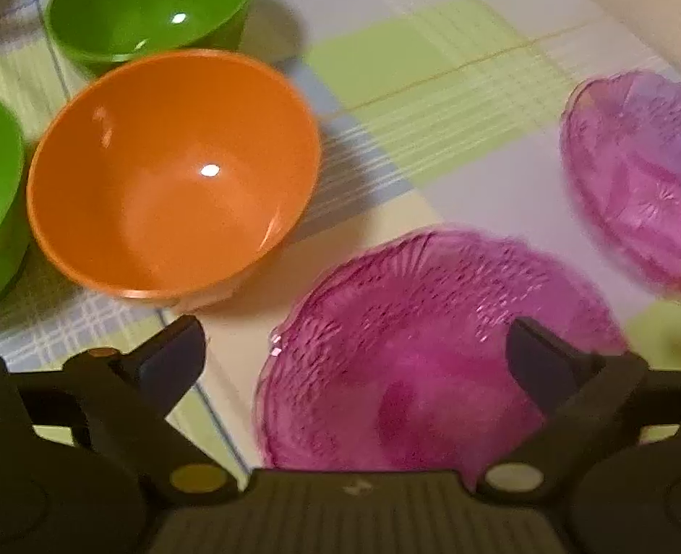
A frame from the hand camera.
Prompt: Along the viewing direction, how far away is pixel (111, 42)?
Response: 356 millimeters

Prompt: How much more distant than pixel (193, 470) is pixel (629, 168)?
Response: 281 millimeters

Prompt: What distance is pixel (568, 331) from the camera at?
Response: 265 millimeters

Prompt: Please tell me the depth of pixel (435, 288) as seen from the camera.
Response: 282 millimeters

